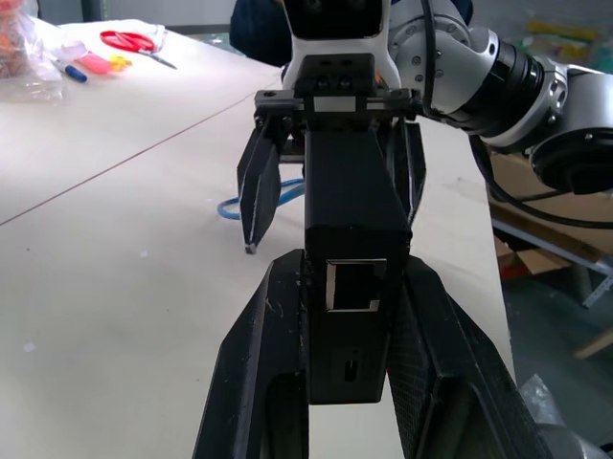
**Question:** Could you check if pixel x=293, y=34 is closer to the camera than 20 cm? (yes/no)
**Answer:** yes

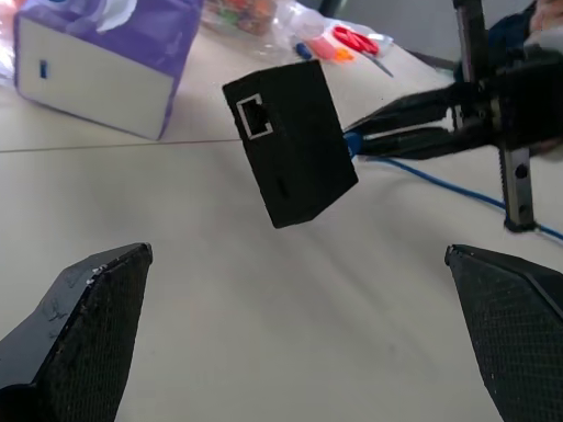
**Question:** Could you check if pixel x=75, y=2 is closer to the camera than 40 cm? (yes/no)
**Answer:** yes

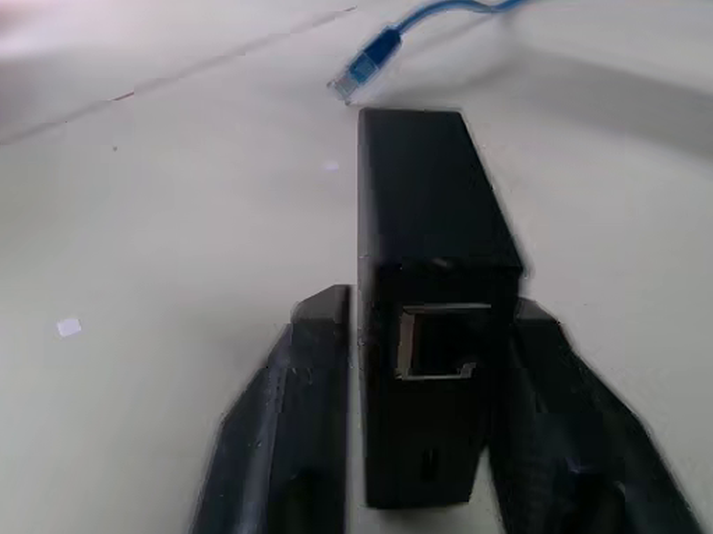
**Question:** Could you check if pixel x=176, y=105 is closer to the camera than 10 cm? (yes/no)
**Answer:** no

